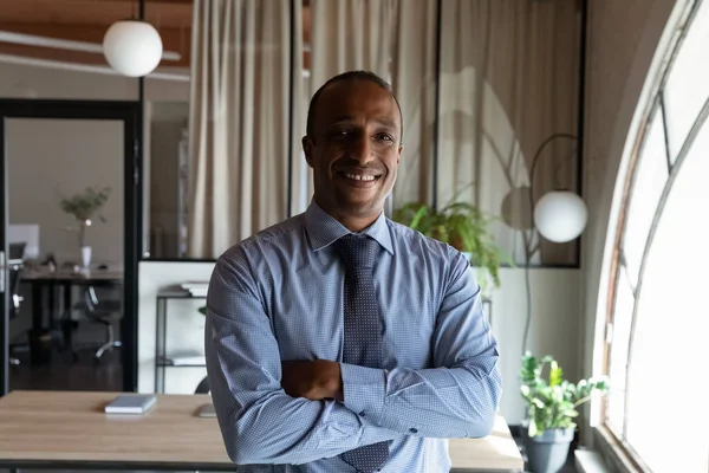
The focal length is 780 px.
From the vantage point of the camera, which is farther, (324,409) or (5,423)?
(5,423)

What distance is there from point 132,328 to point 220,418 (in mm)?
4383

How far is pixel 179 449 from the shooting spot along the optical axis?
2633mm

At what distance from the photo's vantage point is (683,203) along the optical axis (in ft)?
11.6

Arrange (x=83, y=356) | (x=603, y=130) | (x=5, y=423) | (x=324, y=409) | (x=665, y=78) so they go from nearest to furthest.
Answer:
(x=324, y=409) < (x=5, y=423) < (x=665, y=78) < (x=603, y=130) < (x=83, y=356)

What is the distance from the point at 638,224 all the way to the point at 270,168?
2.72 metres

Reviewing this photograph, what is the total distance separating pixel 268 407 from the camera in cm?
160

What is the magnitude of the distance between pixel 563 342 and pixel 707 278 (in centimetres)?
267

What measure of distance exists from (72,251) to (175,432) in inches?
137

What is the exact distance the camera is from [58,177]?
5.89m

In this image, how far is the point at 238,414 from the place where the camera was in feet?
5.24

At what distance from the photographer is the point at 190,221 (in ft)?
19.1

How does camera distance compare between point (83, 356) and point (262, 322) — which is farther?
point (83, 356)

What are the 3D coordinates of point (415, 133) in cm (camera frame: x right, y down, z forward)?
(45, -77, 580)

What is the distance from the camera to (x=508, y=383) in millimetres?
5746

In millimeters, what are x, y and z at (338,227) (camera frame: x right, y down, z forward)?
(-35, -20, 1722)

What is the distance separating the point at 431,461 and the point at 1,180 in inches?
197

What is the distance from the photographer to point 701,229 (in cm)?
320

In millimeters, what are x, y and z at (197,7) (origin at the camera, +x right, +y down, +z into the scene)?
(-1168, -1705, 5789)

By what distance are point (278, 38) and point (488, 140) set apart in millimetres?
1752

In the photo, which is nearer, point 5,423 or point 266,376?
point 266,376

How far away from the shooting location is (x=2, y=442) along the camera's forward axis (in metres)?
2.66

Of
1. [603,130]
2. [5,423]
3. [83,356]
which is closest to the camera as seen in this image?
[5,423]
